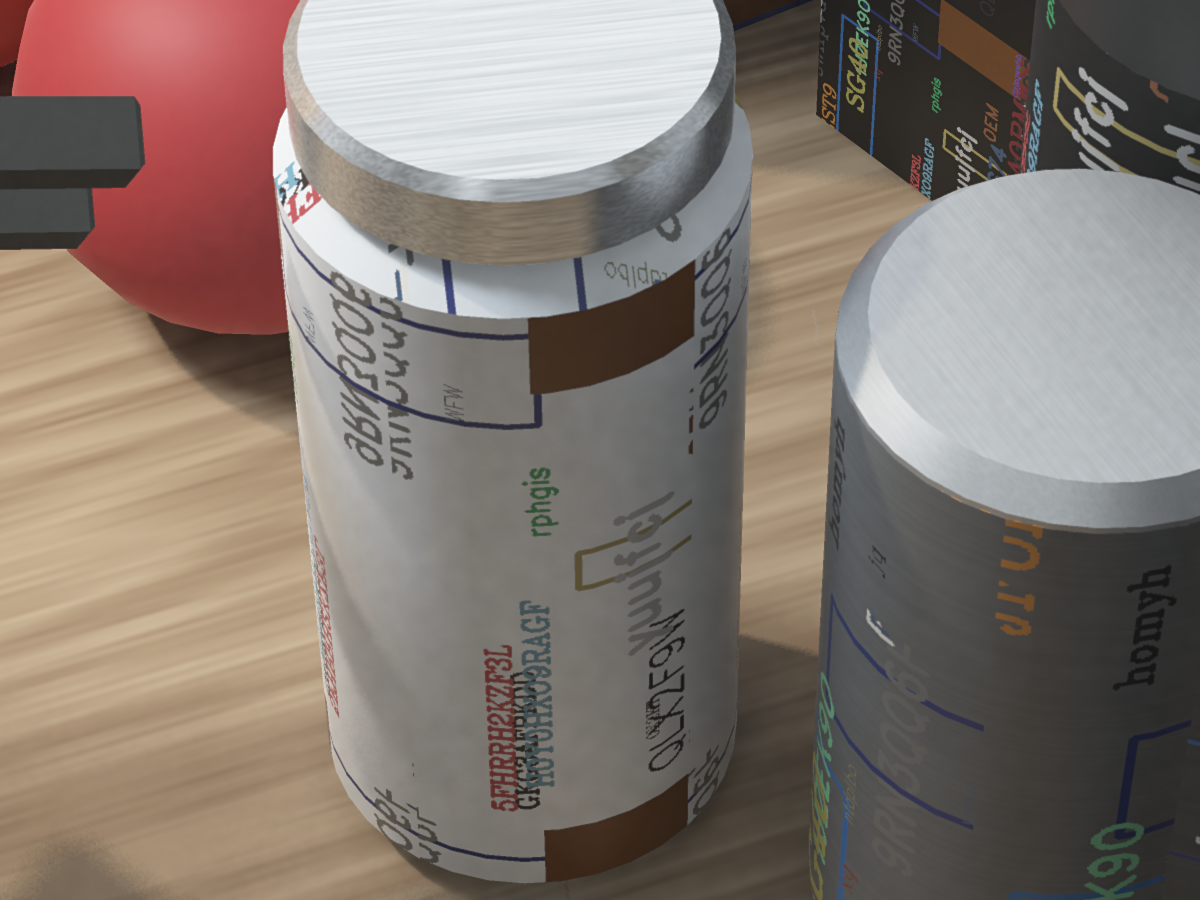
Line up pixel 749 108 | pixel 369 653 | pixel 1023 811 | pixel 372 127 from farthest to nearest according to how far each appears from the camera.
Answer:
pixel 749 108 > pixel 369 653 > pixel 1023 811 > pixel 372 127

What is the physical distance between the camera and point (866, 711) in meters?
0.516

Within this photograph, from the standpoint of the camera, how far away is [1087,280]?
1.612 feet

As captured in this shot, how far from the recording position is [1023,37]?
2.076 ft

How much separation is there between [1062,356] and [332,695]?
14.1 centimetres

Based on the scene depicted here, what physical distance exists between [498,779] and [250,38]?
0.134 metres

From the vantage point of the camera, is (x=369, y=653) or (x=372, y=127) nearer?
(x=372, y=127)

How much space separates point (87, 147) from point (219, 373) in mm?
166

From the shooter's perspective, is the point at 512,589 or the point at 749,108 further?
the point at 749,108

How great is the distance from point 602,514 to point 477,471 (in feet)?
0.065

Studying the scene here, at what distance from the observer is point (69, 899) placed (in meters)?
0.575

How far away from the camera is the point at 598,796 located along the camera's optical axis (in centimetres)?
55.6

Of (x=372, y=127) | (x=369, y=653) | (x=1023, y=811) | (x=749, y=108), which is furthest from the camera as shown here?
(x=749, y=108)

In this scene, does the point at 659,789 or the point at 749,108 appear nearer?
the point at 659,789

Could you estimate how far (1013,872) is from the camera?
52.0cm

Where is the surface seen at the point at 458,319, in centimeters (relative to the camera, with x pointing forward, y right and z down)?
(48.1, -1.8, -1.7)

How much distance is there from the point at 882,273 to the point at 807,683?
0.414 feet

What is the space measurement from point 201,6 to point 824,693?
162 mm

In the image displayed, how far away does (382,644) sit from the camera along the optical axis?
1.767 feet

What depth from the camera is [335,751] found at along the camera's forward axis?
1.900 ft

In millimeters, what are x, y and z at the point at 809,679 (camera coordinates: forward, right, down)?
(603, 34, 37)

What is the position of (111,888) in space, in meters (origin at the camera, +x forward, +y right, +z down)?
(0.576, -0.075, 0.068)

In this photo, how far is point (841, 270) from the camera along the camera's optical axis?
0.668 m
